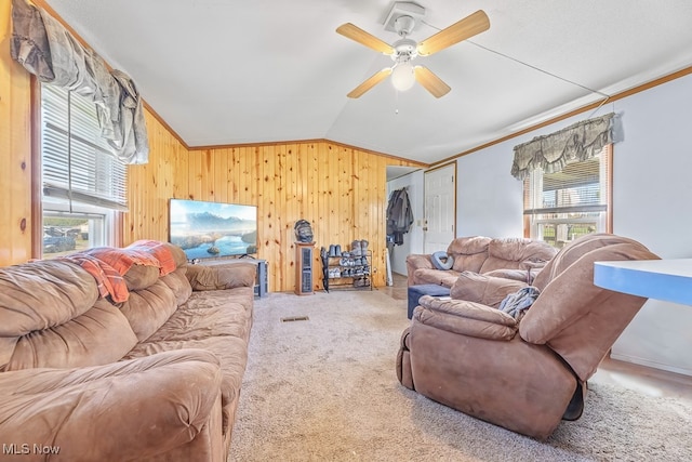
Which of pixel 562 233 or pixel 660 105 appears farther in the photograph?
pixel 562 233

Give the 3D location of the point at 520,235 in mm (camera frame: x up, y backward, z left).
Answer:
(-53, -3691, -2130)

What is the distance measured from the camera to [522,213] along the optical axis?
3.68 meters

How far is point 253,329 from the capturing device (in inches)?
118

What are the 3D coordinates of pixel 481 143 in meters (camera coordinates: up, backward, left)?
(1.22, -4.22, -1.89)

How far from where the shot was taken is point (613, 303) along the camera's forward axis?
1.23m

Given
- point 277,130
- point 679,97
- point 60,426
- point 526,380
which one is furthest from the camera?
point 277,130

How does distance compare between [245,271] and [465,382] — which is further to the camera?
[245,271]

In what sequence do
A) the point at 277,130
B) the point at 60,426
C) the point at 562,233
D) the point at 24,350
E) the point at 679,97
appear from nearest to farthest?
the point at 60,426 < the point at 24,350 < the point at 679,97 < the point at 562,233 < the point at 277,130

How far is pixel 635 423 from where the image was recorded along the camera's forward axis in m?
1.58

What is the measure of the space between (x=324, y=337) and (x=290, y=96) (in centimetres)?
242

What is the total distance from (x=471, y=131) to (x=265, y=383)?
358 centimetres

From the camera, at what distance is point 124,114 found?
7.17ft

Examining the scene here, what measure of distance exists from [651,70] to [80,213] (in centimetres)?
426

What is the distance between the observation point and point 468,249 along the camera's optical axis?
3.95 m

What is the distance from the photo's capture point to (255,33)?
6.67ft

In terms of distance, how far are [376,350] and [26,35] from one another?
2.81 metres

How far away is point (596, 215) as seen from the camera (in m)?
2.88

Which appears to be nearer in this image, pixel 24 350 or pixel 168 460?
pixel 168 460

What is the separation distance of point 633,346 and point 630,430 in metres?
1.23

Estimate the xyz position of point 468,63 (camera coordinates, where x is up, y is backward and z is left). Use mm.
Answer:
(1338, -2416, -980)

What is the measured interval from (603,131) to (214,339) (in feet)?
11.4

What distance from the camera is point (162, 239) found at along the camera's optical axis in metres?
3.45
